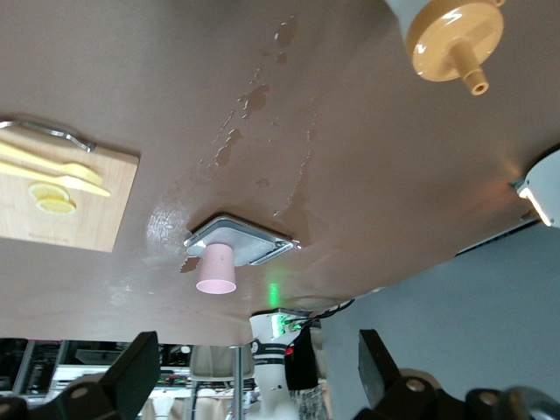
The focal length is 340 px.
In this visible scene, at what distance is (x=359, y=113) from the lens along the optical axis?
46.5cm

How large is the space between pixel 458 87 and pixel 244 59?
0.28m

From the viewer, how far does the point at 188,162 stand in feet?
1.74

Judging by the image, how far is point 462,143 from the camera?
0.53 m

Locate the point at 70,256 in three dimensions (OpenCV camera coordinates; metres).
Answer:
(-0.495, 0.106, 0.785)

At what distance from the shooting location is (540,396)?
14.1cm

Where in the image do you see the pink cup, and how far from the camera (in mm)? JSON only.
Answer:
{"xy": [217, 269], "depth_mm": 646}

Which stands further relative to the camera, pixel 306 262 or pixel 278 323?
pixel 278 323

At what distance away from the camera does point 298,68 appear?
400 mm

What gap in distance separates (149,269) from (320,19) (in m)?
0.73

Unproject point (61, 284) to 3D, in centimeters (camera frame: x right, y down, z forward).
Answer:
(-60.8, 20.3, 92.6)

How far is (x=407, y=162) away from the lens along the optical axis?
0.56 metres

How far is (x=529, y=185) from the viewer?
22.97 inches

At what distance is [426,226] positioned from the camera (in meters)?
0.77

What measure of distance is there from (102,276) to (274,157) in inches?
25.37

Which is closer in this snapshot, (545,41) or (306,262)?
(545,41)

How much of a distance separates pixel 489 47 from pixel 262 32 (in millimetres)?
229

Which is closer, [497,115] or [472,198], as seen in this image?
[497,115]
